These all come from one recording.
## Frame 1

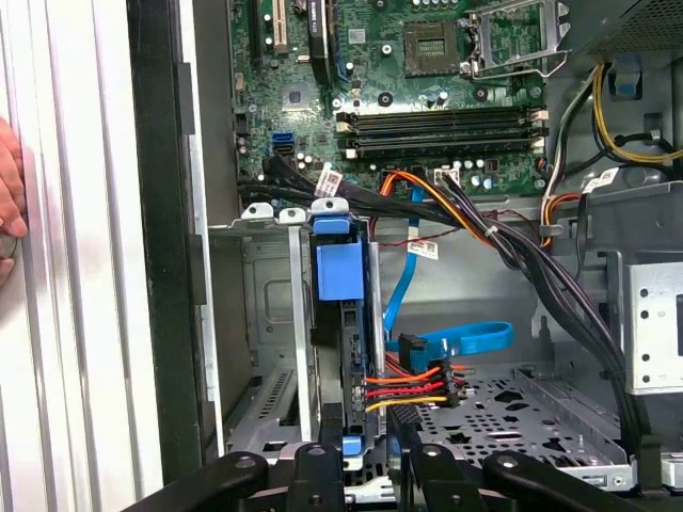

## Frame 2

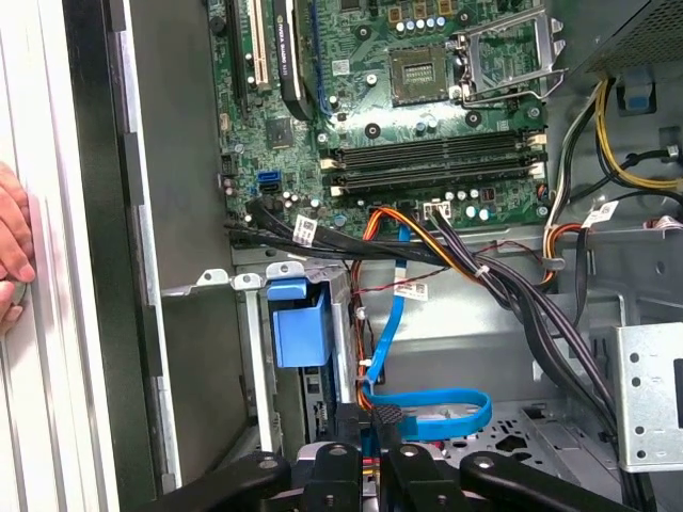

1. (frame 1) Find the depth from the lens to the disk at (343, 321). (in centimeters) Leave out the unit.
20.6
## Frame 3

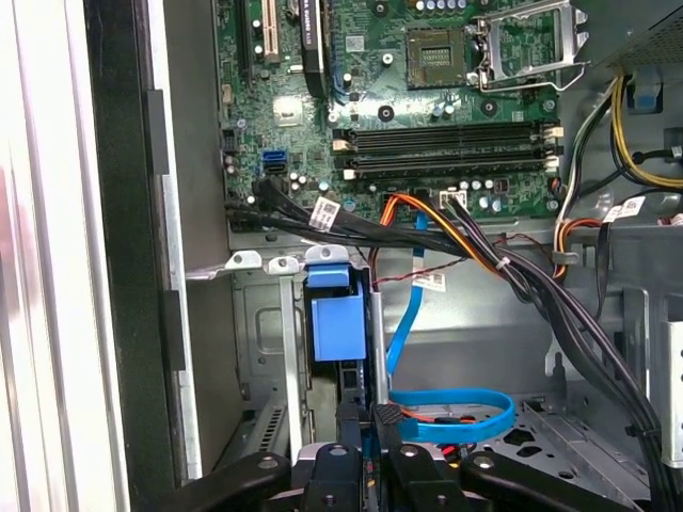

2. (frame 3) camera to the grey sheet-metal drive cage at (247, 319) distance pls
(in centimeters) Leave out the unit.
33.2
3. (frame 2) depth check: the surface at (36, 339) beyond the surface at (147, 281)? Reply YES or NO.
YES
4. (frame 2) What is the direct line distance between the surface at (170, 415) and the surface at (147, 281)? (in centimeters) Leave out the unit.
6.1
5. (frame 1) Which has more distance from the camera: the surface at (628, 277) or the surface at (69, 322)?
surface at (69, 322)
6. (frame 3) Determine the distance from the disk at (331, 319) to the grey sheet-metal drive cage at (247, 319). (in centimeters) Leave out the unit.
17.3
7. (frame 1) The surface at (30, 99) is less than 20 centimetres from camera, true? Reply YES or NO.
NO
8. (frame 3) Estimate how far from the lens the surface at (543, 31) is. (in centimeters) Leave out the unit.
30.1
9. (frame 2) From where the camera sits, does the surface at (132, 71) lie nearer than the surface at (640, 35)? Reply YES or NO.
YES
